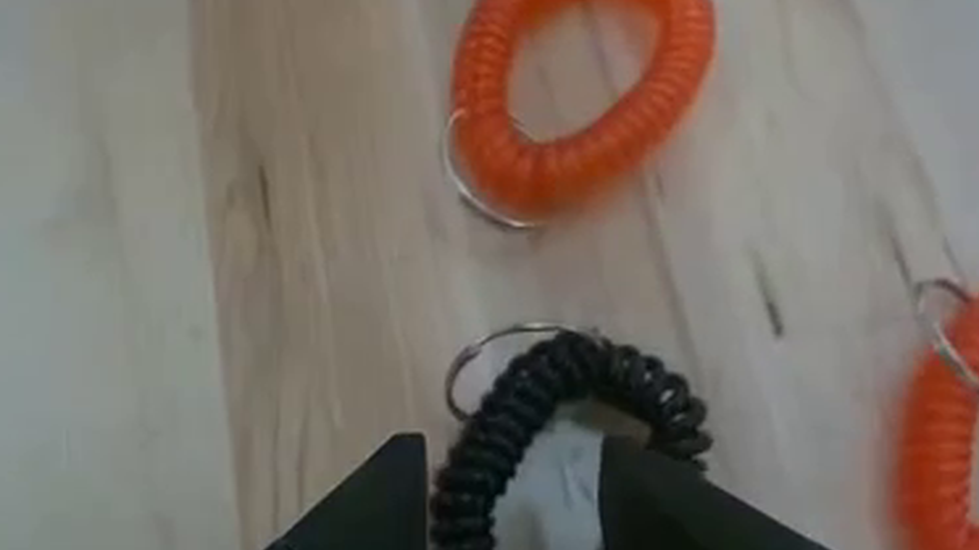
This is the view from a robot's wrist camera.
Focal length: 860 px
| the black coiled plastic keychain/the coil at pixel (x=538, y=177) closer to jaws | The black coiled plastic keychain |
